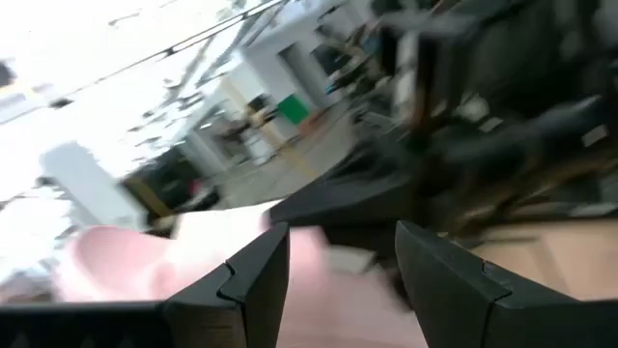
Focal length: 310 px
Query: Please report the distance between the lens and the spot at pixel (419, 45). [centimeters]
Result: 13.9
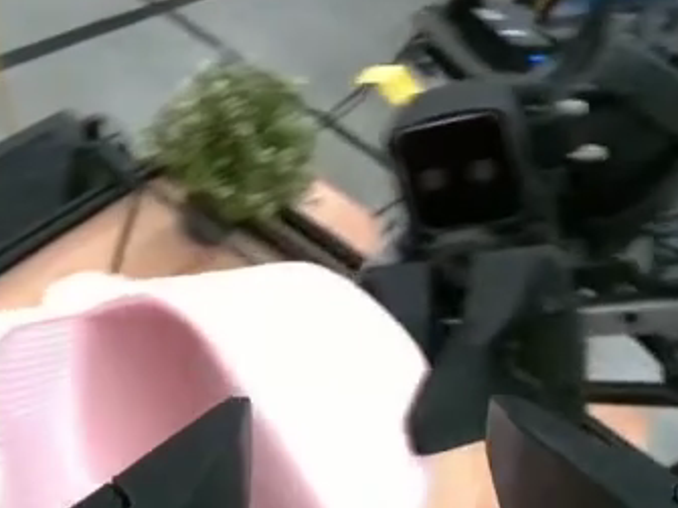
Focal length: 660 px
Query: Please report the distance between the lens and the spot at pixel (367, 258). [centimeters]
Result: 90.4
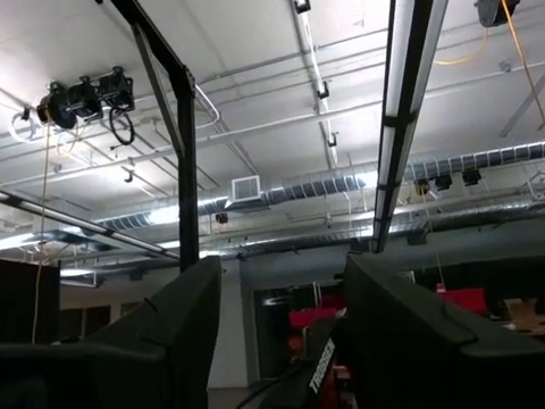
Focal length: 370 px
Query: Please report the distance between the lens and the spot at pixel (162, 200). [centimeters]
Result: 476.2
